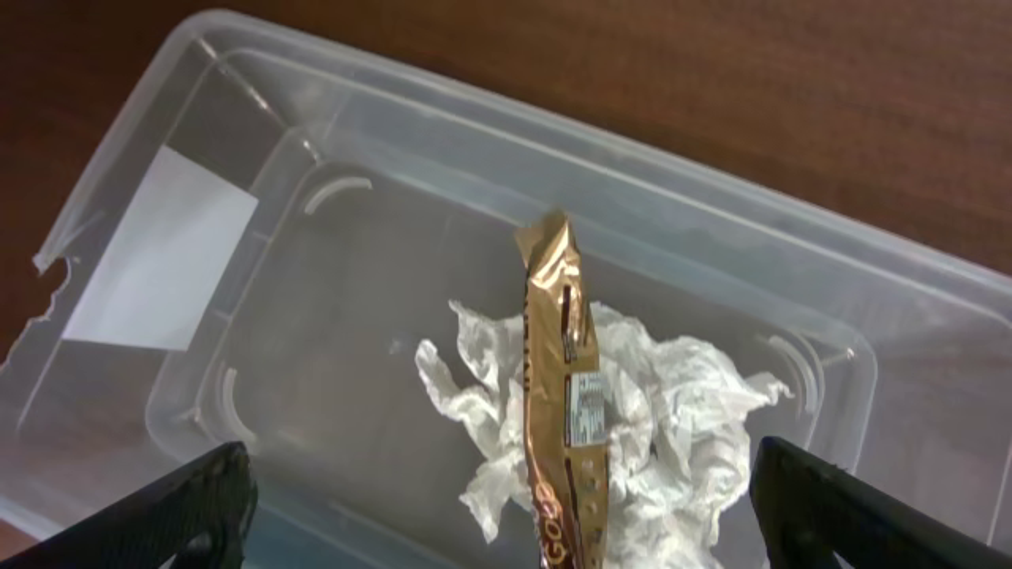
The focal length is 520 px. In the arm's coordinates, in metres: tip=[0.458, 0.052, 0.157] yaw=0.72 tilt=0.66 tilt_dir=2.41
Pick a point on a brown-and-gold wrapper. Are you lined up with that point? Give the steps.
Brown-and-gold wrapper: at (562, 397)
Spot straight below the gripper: (528, 426)
Gap right in the image: about 0.013 m
Gap up in the image: about 0.011 m
Image right, in the arm's axes = (cos(yaw), sin(yaw)) = (cos(0.72), sin(0.72)) = (0.752, 0.659)
Image up, in the arm's axes = (-sin(yaw), cos(yaw)) = (-0.659, 0.752)
Move = gap right * image right + gap up * image up = 0.013 * (0.752, 0.659) + 0.011 * (-0.659, 0.752) = (0.003, 0.017) m
Target = tip + move = (0.458, 0.052) + (0.003, 0.017) = (0.461, 0.069) m
Length of the move = sqrt(0.003^2 + 0.017^2) = 0.017 m
Lined up (within 0.02 m)? 0.017 < 0.02, so yes
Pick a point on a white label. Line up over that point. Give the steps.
White label: at (160, 255)
Spot straight below the gripper: (528, 426)
Gap right in the image: about -0.155 m
Gap up in the image: about 0.067 m
Image right, in the arm's axes = (cos(yaw), sin(yaw)) = (cos(0.72), sin(0.72)) = (0.752, 0.659)
Image up, in the arm's axes = (-sin(yaw), cos(yaw)) = (-0.659, 0.752)
Move = gap right * image right + gap up * image up = -0.155 * (0.752, 0.659) + 0.067 * (-0.659, 0.752) = (-0.161, -0.052) m
Target = tip + move = (0.458, 0.052) + (-0.161, -0.052) = (0.297, 0.000) m
Length of the move = sqrt((-0.161)^2 + (-0.052)^2) = 0.169 m
Lined up before the move (within 0.02 m)? 0.169 >= 0.02, so no
